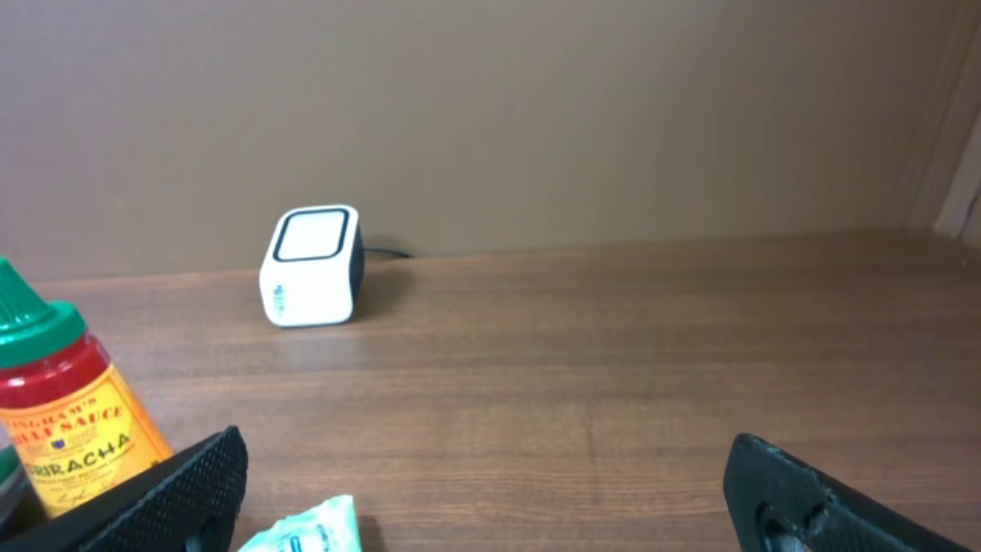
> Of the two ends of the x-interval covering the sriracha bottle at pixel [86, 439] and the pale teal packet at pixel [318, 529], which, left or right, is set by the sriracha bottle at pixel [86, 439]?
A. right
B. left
B
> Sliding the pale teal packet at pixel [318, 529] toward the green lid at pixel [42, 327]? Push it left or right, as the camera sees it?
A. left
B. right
A
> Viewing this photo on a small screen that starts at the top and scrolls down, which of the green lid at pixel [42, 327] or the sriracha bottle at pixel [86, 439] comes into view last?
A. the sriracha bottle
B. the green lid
A
